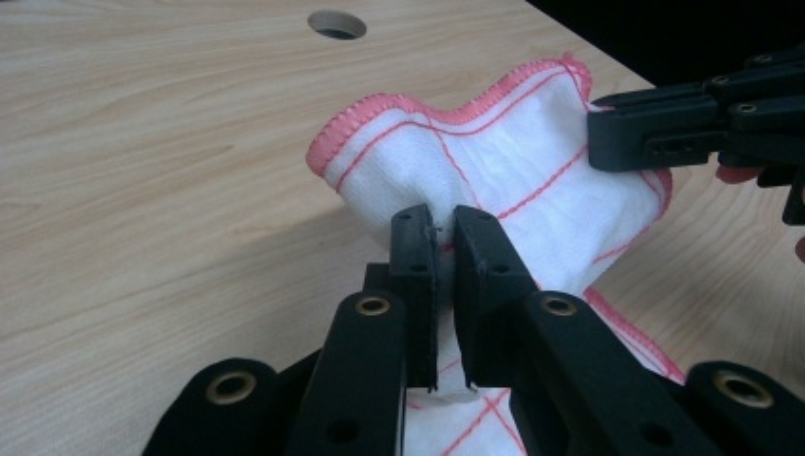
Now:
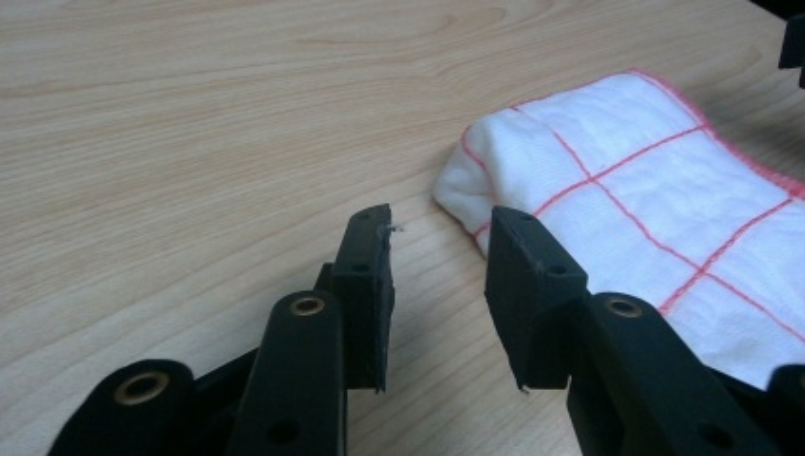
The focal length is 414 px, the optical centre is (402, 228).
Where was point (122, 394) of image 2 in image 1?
on the gripper
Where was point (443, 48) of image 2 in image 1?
hidden
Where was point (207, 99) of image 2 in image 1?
[137, 332]
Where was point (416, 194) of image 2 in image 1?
hidden
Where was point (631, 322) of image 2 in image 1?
on the gripper
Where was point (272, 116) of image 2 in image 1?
[205, 345]
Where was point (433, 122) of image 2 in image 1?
hidden
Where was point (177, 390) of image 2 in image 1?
on the gripper
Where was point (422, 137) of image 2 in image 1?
hidden
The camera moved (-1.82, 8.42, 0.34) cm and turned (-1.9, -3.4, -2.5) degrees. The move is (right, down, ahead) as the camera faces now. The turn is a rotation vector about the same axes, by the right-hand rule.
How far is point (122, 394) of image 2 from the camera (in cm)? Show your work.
In image 1: it moves with the camera, so can't triangulate
Estimated depth ≈ 5.4 cm
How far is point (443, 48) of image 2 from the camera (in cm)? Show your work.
In image 1: hidden, so can't triangulate
Estimated depth ≈ 22.4 cm
